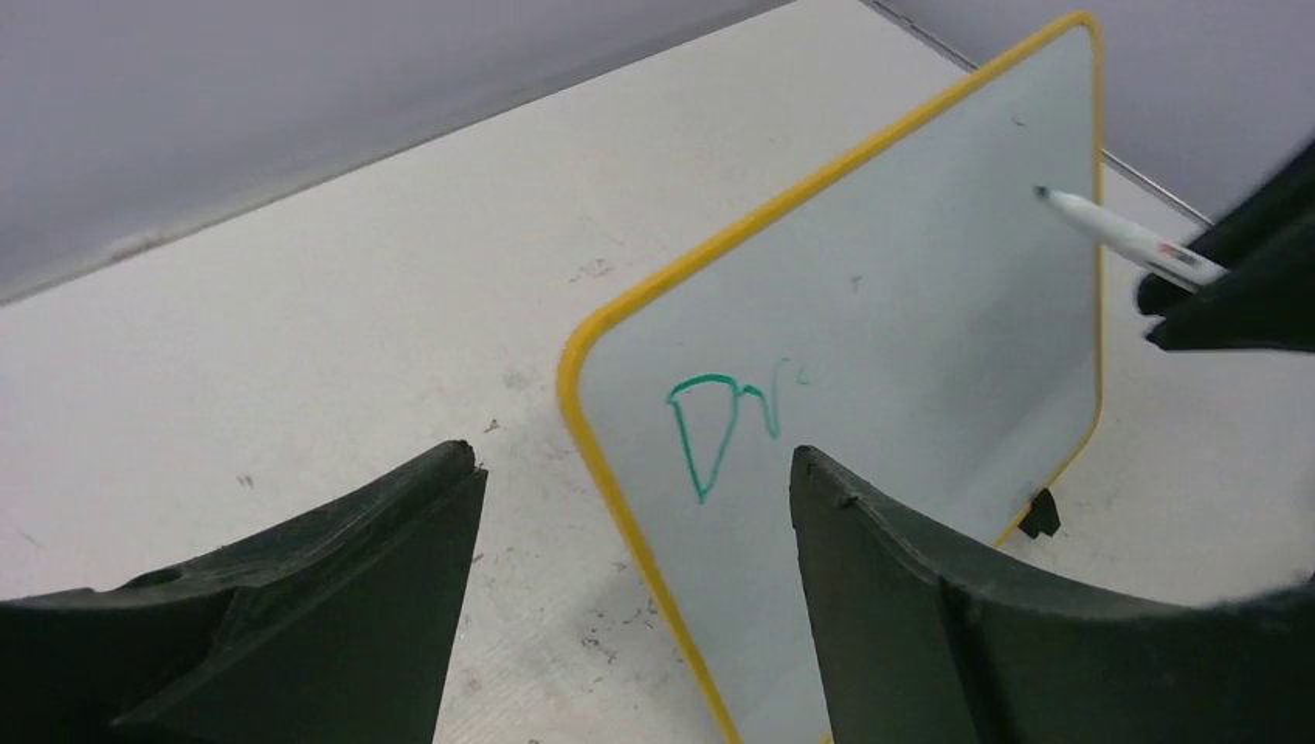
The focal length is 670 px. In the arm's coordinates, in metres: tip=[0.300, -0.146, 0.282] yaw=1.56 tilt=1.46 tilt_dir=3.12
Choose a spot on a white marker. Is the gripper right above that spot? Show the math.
White marker: at (1166, 259)
Going straight down, the gripper lands at: (583, 671)
Gap right in the picture ≈ 0.159 m
Gap up in the picture ≈ 0.074 m
Picture right, in the arm's axes = (cos(yaw), sin(yaw)) = (cos(1.56), sin(1.56)) = (0.011, 1.000)
Picture up, in the arm's axes = (-sin(yaw), cos(yaw)) = (-1.000, 0.011)
Move = gap right × picture right + gap up × picture up = 0.159 × (0.011, 1.000) + 0.074 × (-1.000, 0.011) = (-0.072, 0.160) m
Target = tip + move = (0.300, -0.146) + (-0.072, 0.160) = (0.228, 0.014) m
Distance to move = √((-0.072)² + 0.160²) = 0.175 m
Lined up (within 0.02 m)? 0.175 ≥ 0.02, so no
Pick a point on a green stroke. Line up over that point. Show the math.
Green stroke: at (728, 380)
Going straight down, the gripper lands at: (583, 671)
Gap right in the picture ≈ 0.042 m
Gap up in the picture ≈ 0.071 m
Picture right, in the arm's axes = (cos(yaw), sin(yaw)) = (cos(1.56), sin(1.56)) = (0.011, 1.000)
Picture up, in the arm's axes = (-sin(yaw), cos(yaw)) = (-1.000, 0.011)
Move = gap right × picture right + gap up × picture up = 0.042 × (0.011, 1.000) + 0.071 × (-1.000, 0.011) = (-0.071, 0.043) m
Target = tip + move = (0.300, -0.146) + (-0.071, 0.043) = (0.229, -0.103) m
Distance to move = √((-0.071)² + 0.043²) = 0.083 m
Lined up to begin with (within 0.02 m)? 0.083 ≥ 0.02, so no
